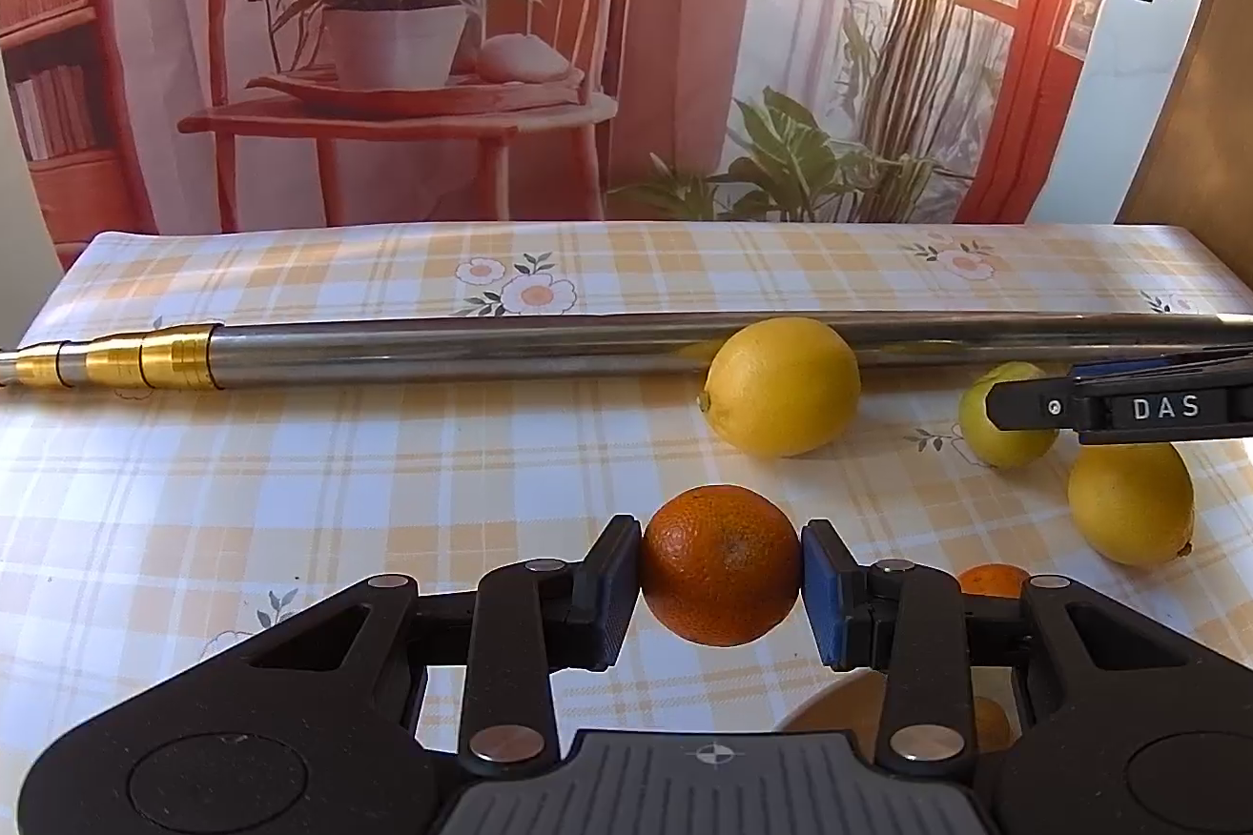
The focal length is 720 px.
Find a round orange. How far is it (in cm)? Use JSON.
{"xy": [718, 564], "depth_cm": 13.3}
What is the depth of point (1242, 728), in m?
0.051
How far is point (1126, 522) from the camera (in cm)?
24.6
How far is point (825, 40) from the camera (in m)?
0.639
